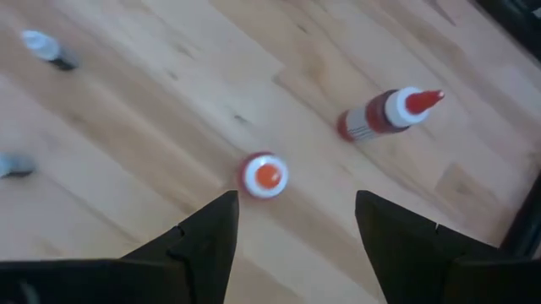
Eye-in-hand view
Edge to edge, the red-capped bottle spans 3.2 cm.
